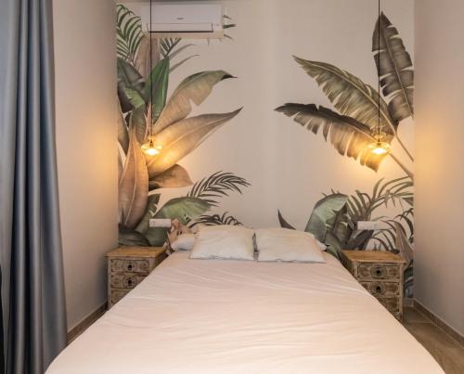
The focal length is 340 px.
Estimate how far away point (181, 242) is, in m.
3.064
